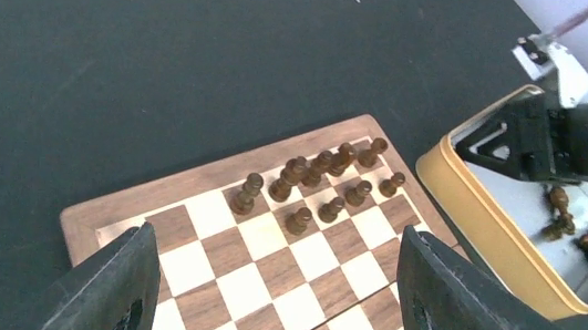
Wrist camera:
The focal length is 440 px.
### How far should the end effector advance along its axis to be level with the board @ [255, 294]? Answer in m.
0.143 meters.

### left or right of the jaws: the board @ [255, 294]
Left.

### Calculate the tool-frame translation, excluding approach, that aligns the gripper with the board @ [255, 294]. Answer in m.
0.018 meters to the left / 0.180 meters down.

